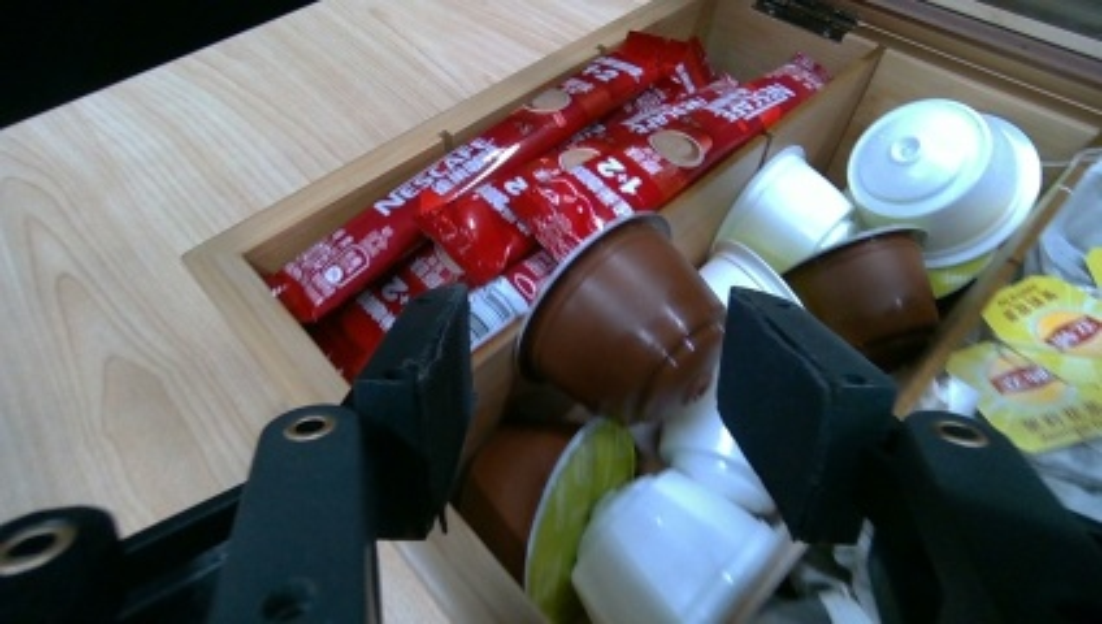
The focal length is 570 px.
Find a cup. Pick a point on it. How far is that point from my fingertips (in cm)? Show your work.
Where the fingertips would meet: pixel (594, 344), depth ≈ 11.2 cm
Cup: pixel (622, 331), depth ≈ 12.2 cm
Ahead = object depth - fingertip depth = 12.2 - 11.2 = 1.0 cm
Right of the fingertips ≈ 0.7 cm
Down from the fingertips ≈ -0.2 cm
Distance = sqrt(ahead^2 + right^2 + down^2) = sqrt(1.0^2 + 0.7^2 + (-0.2)^2) = 1.2 cm
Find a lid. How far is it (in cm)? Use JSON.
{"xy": [921, 154], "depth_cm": 16.2}
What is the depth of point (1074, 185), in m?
0.16
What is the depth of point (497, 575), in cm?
9.9
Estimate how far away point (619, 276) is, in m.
0.12
